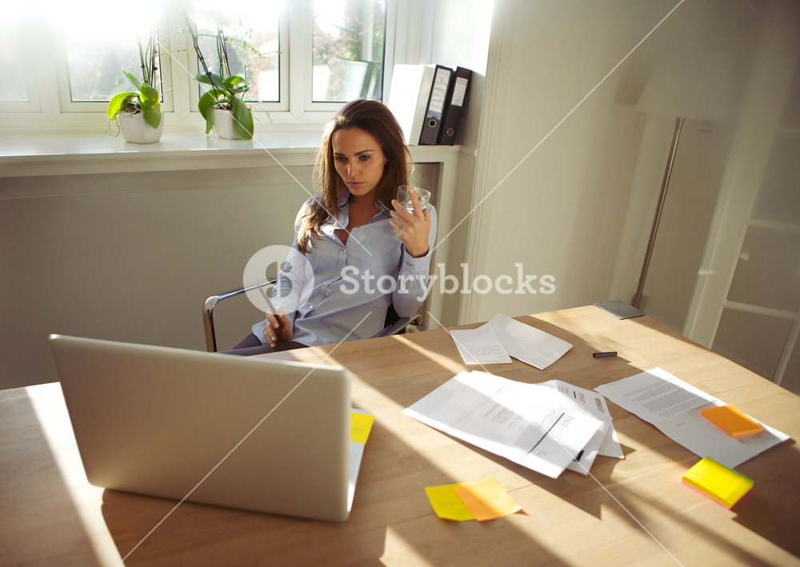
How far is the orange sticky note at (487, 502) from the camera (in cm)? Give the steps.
Opposite edges: (454, 487), (520, 510)
Real span ≈ 11.4 cm
Span in the image = sqrt((520 - 454)^2 + (510 - 487)^2) = 70 px
Focal length ≈ 550 px
Depth = focal length * real span / span in the image = 550 * 11.4 / 70 = 89.6 cm
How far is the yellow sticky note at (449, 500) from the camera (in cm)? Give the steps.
Opposite edges: (425, 488), (474, 519)
Real span ≈ 9.3 cm
Span in the image = sqrt((474 - 425)^2 + (519 - 488)^2) = 58 px
Depth = focal length * real span / span in the image = 550 * 9.3 / 58 = 88.2 cm
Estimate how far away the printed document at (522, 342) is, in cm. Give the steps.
Opposite edges: (482, 326), (560, 358)
Real span ≈ 21.4 cm
Span in the image = sqrt((560 - 482)^2 + (358 - 326)^2) = 84 px
Depth = focal length * real span / span in the image = 550 * 21.4 / 84 = 140.1 cm
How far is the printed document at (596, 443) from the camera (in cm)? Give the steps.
Opposite edges: (552, 379), (586, 475)
Real span ≈ 19.9 cm
Span in the image = sqrt((586 - 552)^2 + (475 - 379)^2) = 102 px
Depth = focal length * real span / span in the image = 550 * 19.9 / 102 = 107.3 cm
